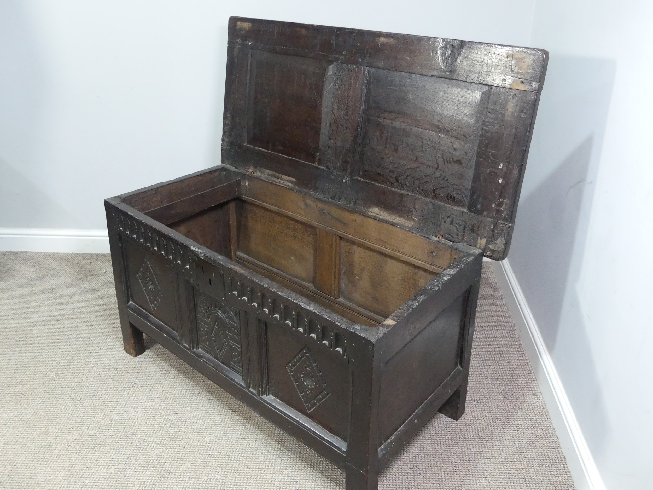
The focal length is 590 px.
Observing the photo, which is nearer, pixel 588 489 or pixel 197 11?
pixel 588 489

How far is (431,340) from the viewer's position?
1.57 m

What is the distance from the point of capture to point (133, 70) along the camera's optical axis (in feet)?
8.02

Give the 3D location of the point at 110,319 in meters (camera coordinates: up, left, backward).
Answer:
(-0.30, 0.86, -2.37)

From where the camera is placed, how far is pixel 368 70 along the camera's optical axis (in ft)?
5.83

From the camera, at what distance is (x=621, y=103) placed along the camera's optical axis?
5.08 feet

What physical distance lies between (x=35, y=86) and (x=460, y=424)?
7.01ft

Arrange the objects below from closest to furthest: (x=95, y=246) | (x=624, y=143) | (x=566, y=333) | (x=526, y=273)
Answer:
(x=624, y=143) → (x=566, y=333) → (x=526, y=273) → (x=95, y=246)

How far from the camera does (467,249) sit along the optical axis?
1630 mm

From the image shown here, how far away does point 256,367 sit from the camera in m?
1.65

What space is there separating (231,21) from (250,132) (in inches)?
15.3

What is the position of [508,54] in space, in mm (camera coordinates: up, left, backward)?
(480, -460, -1500)

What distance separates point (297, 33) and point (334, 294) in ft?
2.93

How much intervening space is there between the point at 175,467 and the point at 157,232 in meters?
0.68

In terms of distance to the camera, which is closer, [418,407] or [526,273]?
[418,407]

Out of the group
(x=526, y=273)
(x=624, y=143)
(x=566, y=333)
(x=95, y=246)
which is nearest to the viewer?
(x=624, y=143)

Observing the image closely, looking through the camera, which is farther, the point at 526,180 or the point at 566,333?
the point at 526,180

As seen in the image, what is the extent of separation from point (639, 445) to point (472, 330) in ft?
1.67

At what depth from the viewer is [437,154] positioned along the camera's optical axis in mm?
1687

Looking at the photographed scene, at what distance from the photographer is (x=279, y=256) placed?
224cm

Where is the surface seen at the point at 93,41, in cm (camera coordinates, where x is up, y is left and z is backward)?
(82, 94, -240)

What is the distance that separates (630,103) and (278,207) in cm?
116

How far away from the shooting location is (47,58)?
7.98ft
